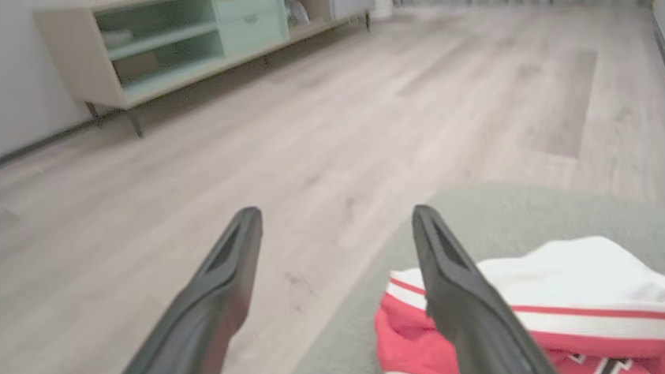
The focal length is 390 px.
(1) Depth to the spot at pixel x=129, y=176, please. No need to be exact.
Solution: 4 feet
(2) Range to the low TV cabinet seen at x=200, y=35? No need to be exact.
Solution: 6 feet
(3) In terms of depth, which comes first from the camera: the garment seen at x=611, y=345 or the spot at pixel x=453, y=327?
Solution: the spot at pixel x=453, y=327
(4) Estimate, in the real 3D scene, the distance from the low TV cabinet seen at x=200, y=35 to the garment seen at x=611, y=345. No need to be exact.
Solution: 6 feet
